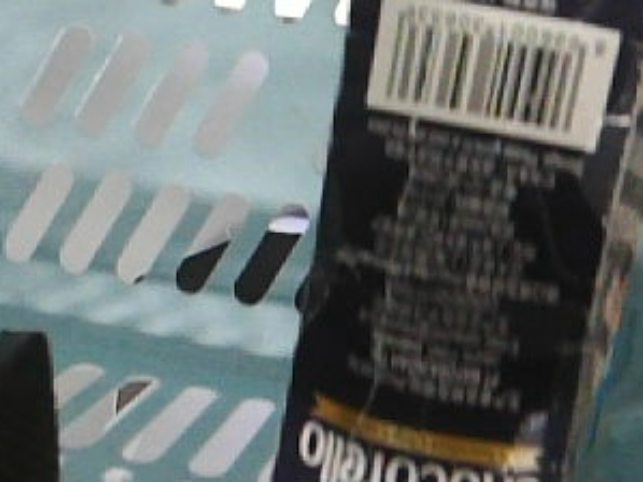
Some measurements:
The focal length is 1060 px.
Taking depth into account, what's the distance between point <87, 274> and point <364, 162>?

~20.1 centimetres.

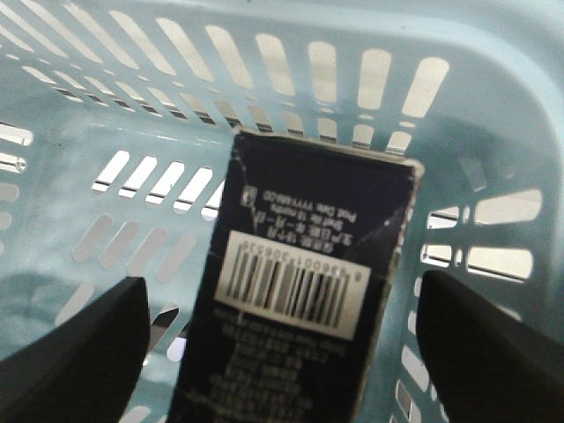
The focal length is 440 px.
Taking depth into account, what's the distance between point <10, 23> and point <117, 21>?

~5.3 centimetres.

